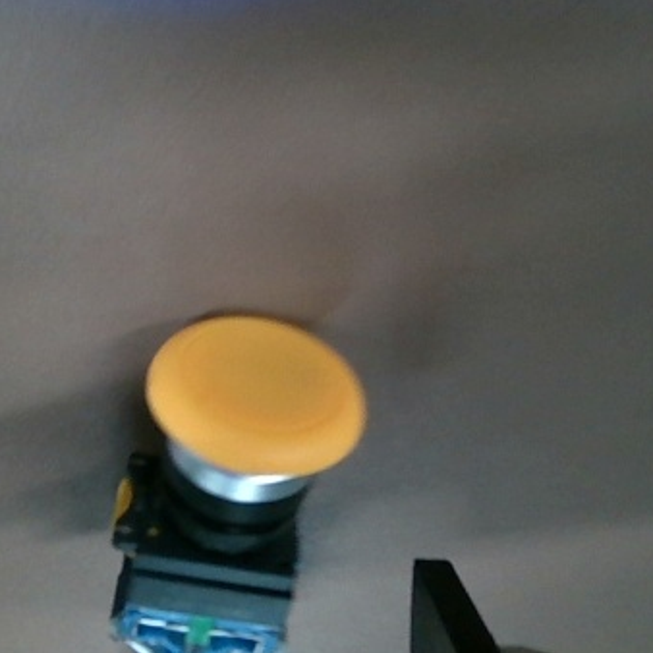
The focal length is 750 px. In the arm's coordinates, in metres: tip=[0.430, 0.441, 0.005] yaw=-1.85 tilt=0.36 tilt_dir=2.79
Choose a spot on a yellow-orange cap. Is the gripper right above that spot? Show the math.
Yellow-orange cap: at (252, 393)
Where the gripper would land: (201, 576)
Error right in the picture: about 0.011 m
Error up in the picture: about 0.055 m
Picture right, in the arm's axes = (cos(yaw), sin(yaw)) = (cos(-1.85), sin(-1.85)) = (-0.276, -0.961)
Picture up, in the arm's axes = (-sin(yaw), cos(yaw)) = (0.961, -0.276)
Move = error right * picture right + error up * picture up = 0.011 * (-0.276, -0.961) + 0.055 * (0.961, -0.276) = (0.050, -0.026) m
Goal = tip + move = (0.430, 0.441) + (0.050, -0.026) = (0.480, 0.415) m
Length of the move = sqrt(0.050^2 + (-0.026)^2) = 0.056 m
Lined up (within 0.02 m)? 0.056 >= 0.02, so no
